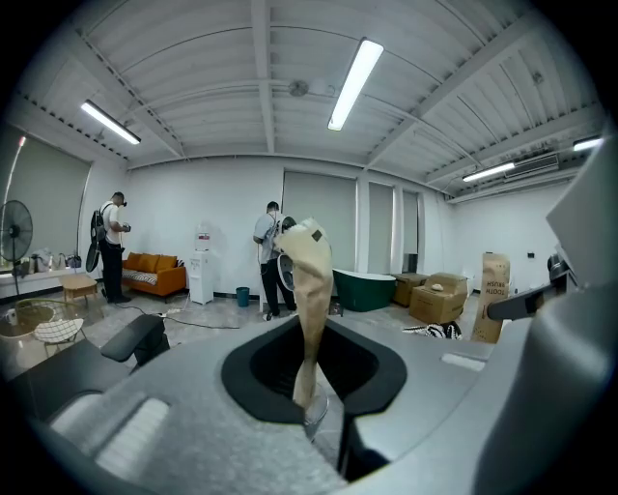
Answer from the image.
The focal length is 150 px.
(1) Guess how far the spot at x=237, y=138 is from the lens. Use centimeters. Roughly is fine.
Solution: Depth: 218 centimeters.
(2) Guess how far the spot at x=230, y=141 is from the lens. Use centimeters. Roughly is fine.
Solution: Depth: 224 centimeters.
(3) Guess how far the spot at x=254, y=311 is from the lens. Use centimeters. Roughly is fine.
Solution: Depth: 204 centimeters.
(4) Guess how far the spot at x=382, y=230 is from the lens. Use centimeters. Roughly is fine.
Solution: Depth: 309 centimeters.
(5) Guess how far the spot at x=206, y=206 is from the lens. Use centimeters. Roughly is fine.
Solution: Depth: 243 centimeters.
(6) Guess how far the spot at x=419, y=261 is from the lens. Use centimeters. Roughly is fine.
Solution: Depth: 324 centimeters.
